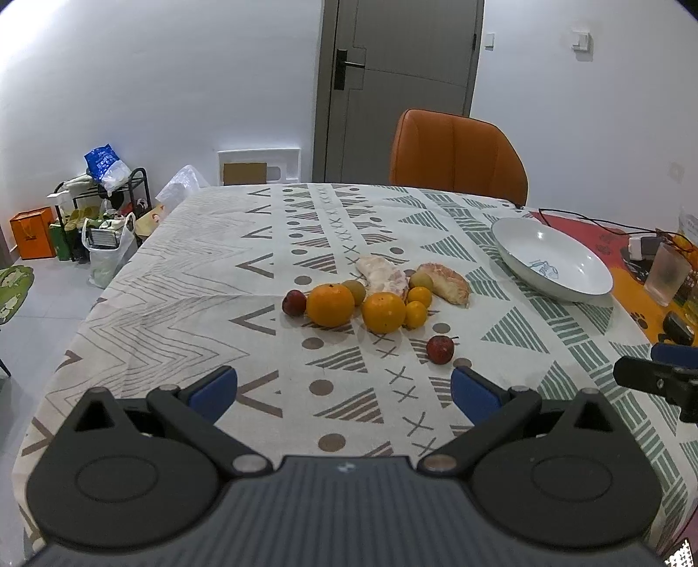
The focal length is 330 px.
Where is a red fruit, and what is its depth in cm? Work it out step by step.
Position in the image: (295, 302)
Edge pixels: (294, 289), (294, 318)
Span in the image = 318 - 289 = 29 px
Real span ≈ 2.6 cm
Depth = focal length · real span / span in the image = 330 · 2.6 / 29 = 29.6 cm
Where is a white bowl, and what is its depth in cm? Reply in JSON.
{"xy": [515, 231], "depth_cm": 45.6}
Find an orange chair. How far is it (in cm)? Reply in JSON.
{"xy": [458, 153], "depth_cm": 86.6}
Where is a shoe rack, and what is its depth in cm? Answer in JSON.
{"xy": [100, 210], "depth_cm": 144.1}
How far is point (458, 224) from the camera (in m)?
0.50
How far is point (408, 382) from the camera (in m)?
0.25
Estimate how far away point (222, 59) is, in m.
1.26
